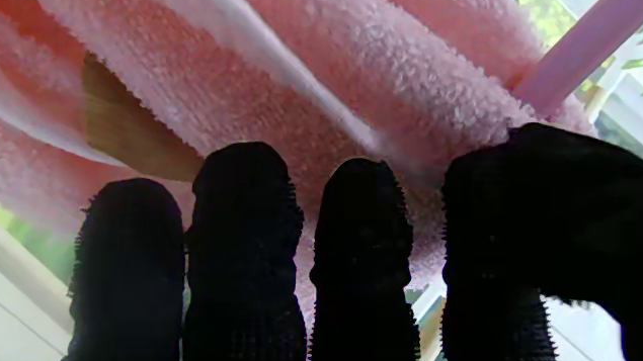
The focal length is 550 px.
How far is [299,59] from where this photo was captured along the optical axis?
0.106 meters

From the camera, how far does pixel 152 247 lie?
3.75 inches

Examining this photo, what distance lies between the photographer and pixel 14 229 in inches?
20.02

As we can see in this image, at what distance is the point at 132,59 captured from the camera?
11.2 cm

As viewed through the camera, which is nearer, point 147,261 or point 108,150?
point 147,261

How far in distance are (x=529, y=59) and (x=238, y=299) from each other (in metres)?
0.074

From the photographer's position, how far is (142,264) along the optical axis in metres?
0.094

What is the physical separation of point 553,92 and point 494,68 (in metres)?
0.013

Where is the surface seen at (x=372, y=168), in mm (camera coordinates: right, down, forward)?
(10, -2, 108)

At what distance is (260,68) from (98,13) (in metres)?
0.031

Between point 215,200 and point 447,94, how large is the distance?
4.8cm

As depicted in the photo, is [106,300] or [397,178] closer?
[106,300]

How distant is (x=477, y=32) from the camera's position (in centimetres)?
11.0

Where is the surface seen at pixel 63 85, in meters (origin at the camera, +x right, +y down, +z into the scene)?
(-0.052, -0.019, 0.121)

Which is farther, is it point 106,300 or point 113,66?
point 113,66

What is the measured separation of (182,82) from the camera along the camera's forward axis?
0.112m

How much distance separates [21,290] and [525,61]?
511 millimetres

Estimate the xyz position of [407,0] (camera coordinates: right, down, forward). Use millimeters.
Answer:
(17, -36, 111)

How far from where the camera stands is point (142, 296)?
0.303 feet

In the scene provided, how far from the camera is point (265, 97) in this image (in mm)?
110

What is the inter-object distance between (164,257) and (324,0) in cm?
5.3
